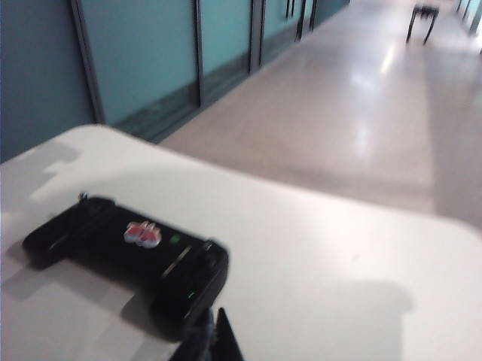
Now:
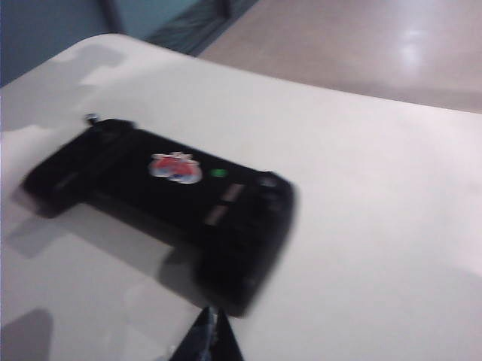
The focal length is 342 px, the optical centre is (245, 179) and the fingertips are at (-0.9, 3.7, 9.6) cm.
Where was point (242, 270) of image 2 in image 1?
[183, 308]
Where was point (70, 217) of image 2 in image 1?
[55, 269]
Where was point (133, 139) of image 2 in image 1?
[111, 212]
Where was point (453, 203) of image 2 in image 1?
[339, 267]
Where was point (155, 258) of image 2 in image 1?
[120, 300]
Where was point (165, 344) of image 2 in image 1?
out of view
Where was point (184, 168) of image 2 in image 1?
[149, 234]
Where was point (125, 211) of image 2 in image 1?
[101, 265]
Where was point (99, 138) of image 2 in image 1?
[86, 210]
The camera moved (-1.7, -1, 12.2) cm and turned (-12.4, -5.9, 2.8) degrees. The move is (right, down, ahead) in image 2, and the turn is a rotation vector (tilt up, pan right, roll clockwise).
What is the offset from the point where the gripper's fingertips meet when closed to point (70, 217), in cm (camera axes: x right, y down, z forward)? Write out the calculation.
Match in image 1: (55, 269)
Lens distortion: small
Without the rotation = (55, 269) rotated by (12.4, 5.9, -2.8) degrees = (107, 198)
Shift in x = 107 - 70 = 37 px
Pixels from centre = 107 - 245 = -138 px
Depth = (focal length × move right - pixels from centre × move ahead) / shift = (342 × (-1.7) - (-138) × 12.2) / 37 = (-581.4 - (-1683.6)) / 37 = 1102.2 / 37 = 29.8 cm
Right of the camera = (x - centre x) × depth / focal length = (70 - 245) × 29.8 / 342 = -15.2 cm
Down from the camera = (y - centre y) × depth / focal length = (217 - 179) × 29.8 / 342 = 3.3 cm
From the fingertips = (right, down, depth) - fingertips = (-15.2, 3.3, 29.8) - (-0.9, 3.7, 9.6) = (-14.3, -0.4, 20.2) cm
Between the fingers? no
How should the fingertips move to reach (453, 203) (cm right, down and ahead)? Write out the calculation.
Match in image 1: (339, 267)
Lens distortion: small
Without the rotation = (339, 267) rotated by (12.4, 5.9, -2.8) degrees = (377, 187)
Shift in x = 377 - 453 = -76 px
Pixels from centre = 377 - 245 = 132 px
Depth = (focal length × move right - pixels from centre × move ahead) / shift = (342 × (-1.7) - 132 × 12.2) / (-76) = (-581.4 - 1610.4) / (-76) = -2191.8 / (-76) = 28.8 cm
Right of the camera = (x - centre x) × depth / focal length = (453 - 245) × 28.8 / 342 = 17.5 cm
Down from the camera = (y - centre y) × depth / focal length = (203 - 179) × 28.8 / 342 = 2.0 cm
From the fingertips = (right, down, depth) - fingertips = (17.5, 2.0, 28.8) - (-0.9, 3.7, 9.6) = (18.4, -1.7, 19.2) cm
Between the fingers? no
